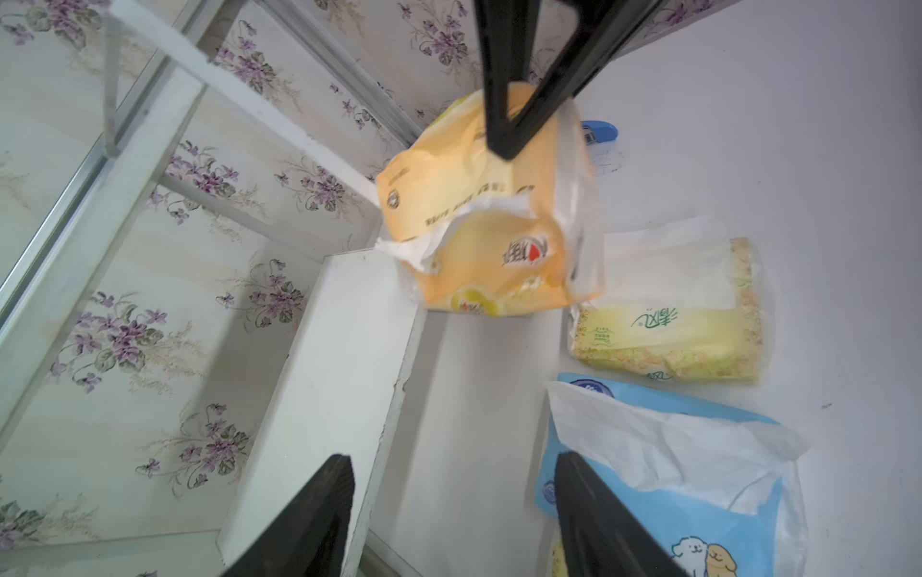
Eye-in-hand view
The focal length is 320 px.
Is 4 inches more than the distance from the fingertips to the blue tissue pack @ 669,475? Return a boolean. False
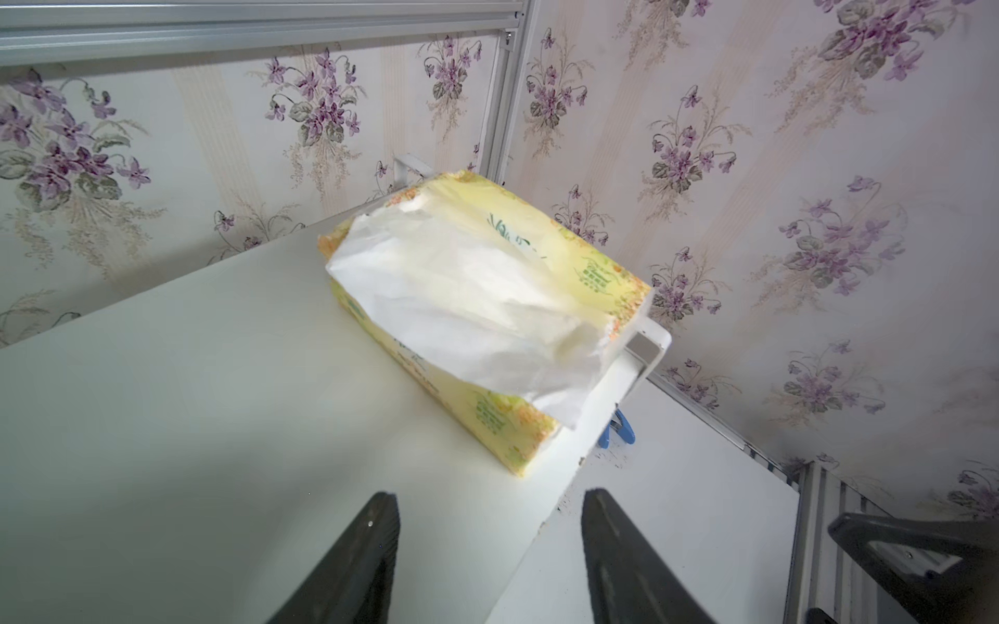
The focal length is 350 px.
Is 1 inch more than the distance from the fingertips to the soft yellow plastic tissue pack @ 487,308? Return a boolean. False
